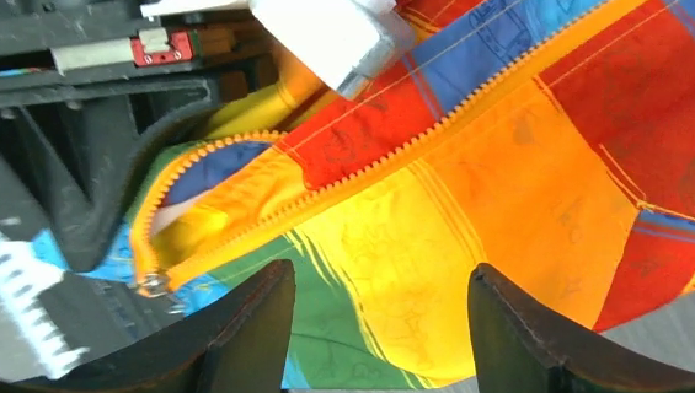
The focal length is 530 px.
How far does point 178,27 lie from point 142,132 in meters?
0.048

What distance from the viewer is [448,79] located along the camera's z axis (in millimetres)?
202

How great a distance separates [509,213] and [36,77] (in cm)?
17.4

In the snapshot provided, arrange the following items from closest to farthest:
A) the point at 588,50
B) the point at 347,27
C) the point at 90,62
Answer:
the point at 347,27 < the point at 90,62 < the point at 588,50

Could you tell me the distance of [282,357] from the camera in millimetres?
134

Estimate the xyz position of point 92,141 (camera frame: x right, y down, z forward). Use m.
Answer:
(-0.095, -0.020, 0.207)

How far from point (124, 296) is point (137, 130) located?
0.521ft

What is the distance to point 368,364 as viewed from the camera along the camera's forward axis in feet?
0.739

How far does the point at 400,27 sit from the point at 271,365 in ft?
0.342

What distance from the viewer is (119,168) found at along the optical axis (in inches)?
8.18

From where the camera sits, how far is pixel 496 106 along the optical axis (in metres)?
0.203

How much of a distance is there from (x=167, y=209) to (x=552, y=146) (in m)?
0.157

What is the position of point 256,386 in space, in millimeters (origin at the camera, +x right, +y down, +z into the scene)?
(-18, 38, 107)

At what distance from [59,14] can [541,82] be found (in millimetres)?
162

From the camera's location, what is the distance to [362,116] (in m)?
0.207

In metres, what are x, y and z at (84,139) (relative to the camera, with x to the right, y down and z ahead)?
(-0.098, -0.021, 0.207)

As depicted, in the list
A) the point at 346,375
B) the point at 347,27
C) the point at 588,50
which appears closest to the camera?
the point at 347,27

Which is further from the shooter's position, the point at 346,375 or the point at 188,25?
the point at 346,375

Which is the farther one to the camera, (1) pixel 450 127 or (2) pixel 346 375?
(2) pixel 346 375

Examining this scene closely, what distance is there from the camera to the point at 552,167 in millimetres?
198

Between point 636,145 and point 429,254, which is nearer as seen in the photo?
point 636,145

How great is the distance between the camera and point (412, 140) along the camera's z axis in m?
0.206

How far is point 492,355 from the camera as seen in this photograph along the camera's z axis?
11.2 cm
